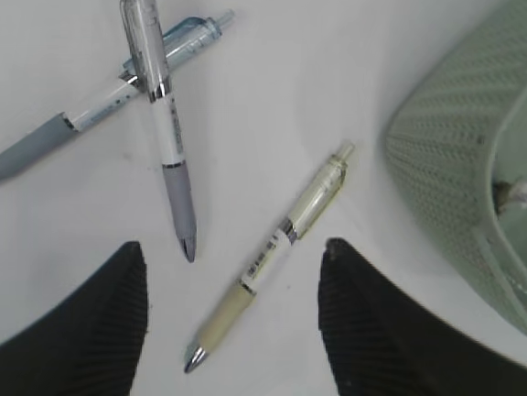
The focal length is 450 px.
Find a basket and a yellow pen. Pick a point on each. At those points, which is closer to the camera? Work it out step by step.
Basket: at (463, 177), depth ≈ 17.6 cm
Yellow pen: at (275, 249), depth ≈ 24.2 cm
Depths: 17.6 < 24.2
Answer: basket
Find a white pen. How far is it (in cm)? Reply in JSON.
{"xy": [159, 112], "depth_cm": 21.3}
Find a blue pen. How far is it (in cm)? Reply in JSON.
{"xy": [92, 107], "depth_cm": 21.3}
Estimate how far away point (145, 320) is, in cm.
11.4
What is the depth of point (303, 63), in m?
0.243
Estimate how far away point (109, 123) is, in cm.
22.3
